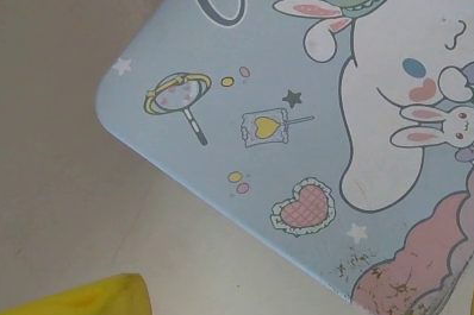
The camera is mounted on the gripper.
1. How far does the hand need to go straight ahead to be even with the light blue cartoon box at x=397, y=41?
3.2 in from the fingertips.
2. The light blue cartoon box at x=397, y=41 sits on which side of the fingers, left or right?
The answer is right.
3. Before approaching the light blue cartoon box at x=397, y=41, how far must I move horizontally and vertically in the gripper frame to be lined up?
Move the gripper 1.1 in to the right and 1.1 in up.
